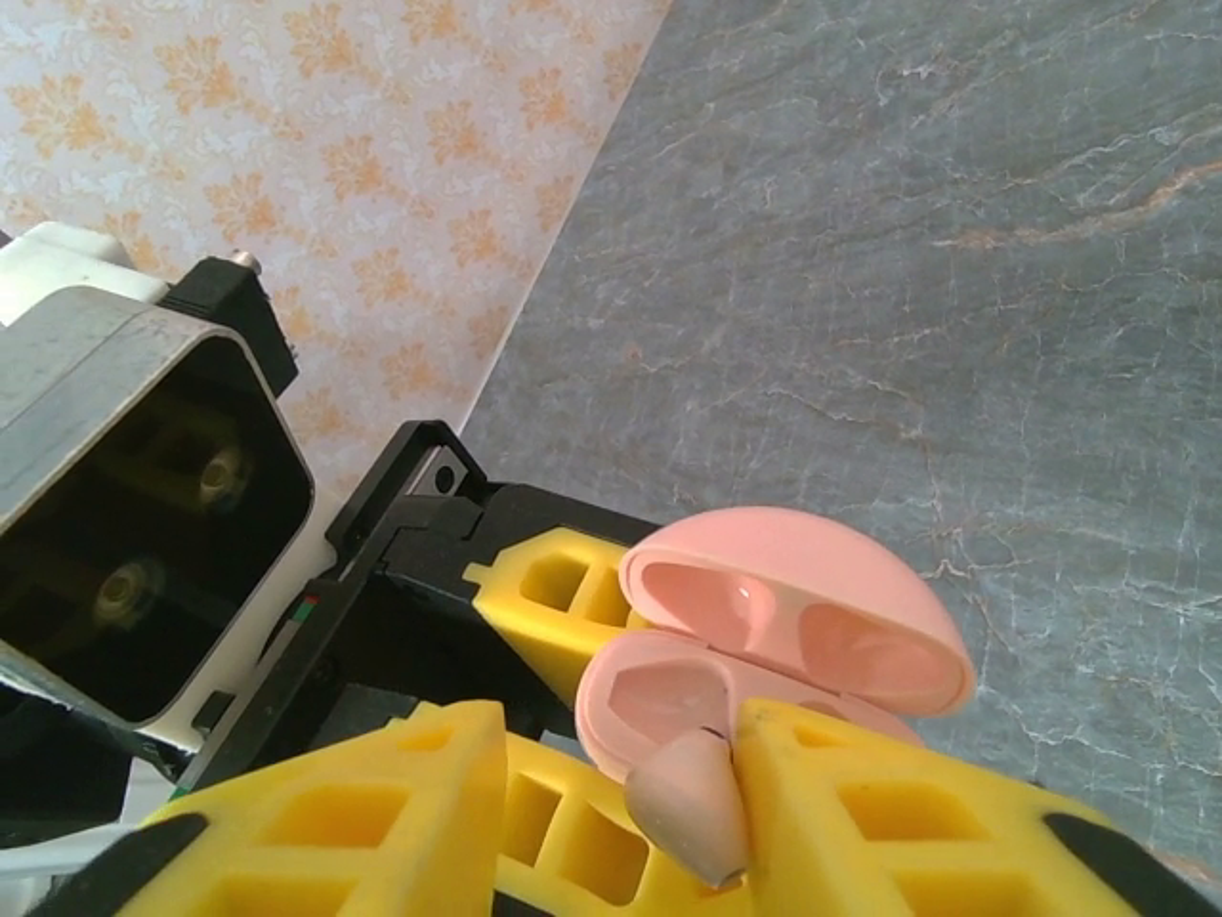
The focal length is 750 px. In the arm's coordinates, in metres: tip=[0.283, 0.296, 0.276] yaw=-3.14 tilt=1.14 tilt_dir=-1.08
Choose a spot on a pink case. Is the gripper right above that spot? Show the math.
Pink case: at (766, 602)
Where the gripper would land: (654, 737)
Offset right in the picture ≈ 0.014 m
Offset up in the picture ≈ 0.016 m
Picture right, in the arm's axes = (cos(yaw), sin(yaw)) = (cos(-3.14), sin(-3.14)) = (-1.000, -0.002)
Picture up, in the arm's axes = (-sin(yaw), cos(yaw)) = (0.002, -1.000)
Move = offset right * picture right + offset up * picture up = 0.014 * (-1.000, -0.002) + 0.016 * (0.002, -1.000) = (-0.014, -0.016) m
Target = tip + move = (0.283, 0.296) + (-0.014, -0.016) = (0.269, 0.280) m
Distance to move = sqrt((-0.014)^2 + (-0.016)^2) = 0.021 m
Lined up (within 0.02 m)? 0.021 >= 0.02, so no
